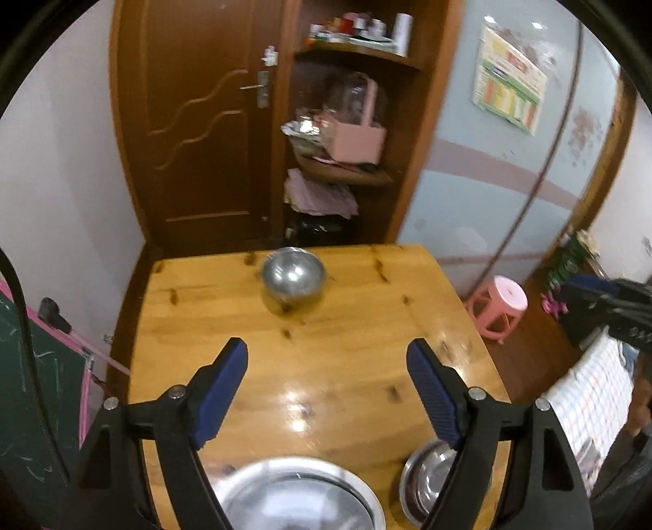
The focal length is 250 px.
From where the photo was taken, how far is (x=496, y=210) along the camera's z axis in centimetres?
92.4

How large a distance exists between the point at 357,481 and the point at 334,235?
98.8 centimetres

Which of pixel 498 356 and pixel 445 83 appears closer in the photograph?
pixel 445 83

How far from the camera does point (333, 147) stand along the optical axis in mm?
789

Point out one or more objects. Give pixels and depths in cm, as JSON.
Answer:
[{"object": "door", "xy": [200, 122], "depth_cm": 94.9}, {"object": "table", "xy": [334, 367], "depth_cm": 38.1}, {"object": "small round steel bowl", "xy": [292, 275], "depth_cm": 46.0}, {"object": "glossy knotted wooden tabletop", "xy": [351, 326], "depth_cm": 43.7}]

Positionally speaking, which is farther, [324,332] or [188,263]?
[188,263]

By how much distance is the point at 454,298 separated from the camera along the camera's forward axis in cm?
51.4

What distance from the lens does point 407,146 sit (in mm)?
668

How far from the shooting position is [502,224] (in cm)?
100.9

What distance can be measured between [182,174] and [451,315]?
1376 millimetres

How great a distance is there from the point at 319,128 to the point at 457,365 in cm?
101.0

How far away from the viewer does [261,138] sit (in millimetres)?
1107

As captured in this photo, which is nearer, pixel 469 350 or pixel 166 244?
pixel 469 350

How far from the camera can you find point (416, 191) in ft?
2.552

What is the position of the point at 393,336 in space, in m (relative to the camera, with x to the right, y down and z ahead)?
(0.124, 0.108, 0.433)

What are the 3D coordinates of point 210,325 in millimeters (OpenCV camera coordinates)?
(-199, 85, 400)

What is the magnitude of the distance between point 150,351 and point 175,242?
1308 mm

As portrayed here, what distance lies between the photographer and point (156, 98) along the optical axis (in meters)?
0.768
